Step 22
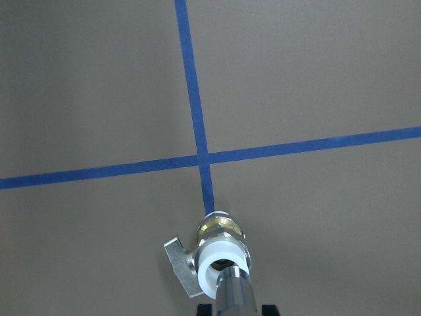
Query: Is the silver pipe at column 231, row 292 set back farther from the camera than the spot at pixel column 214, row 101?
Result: no
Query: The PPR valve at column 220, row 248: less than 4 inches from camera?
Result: no
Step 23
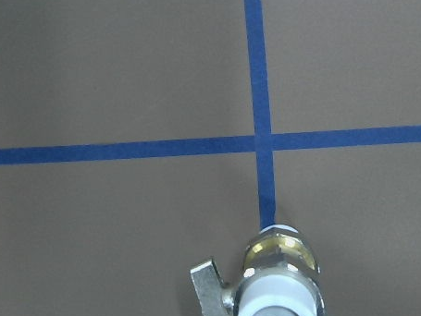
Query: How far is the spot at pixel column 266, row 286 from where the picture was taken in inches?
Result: ~7.3 inches
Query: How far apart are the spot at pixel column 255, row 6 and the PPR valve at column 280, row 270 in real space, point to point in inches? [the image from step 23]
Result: ~5.9 inches
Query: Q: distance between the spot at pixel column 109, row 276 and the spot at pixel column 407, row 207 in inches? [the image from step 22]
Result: ~11.6 inches
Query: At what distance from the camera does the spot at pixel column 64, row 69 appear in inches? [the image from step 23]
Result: ~10.3 inches
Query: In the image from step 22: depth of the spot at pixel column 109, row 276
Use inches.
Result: ~11.6 inches
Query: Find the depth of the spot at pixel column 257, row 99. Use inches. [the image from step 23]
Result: ~9.9 inches
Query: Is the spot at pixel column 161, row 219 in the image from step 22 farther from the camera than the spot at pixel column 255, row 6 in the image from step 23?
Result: yes
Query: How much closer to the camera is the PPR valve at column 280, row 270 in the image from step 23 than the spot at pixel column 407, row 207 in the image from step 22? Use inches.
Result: 3.7 inches
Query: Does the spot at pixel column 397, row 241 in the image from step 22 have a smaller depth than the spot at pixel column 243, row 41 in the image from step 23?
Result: no
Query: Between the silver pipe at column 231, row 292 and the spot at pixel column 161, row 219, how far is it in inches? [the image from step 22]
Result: ~5.6 inches
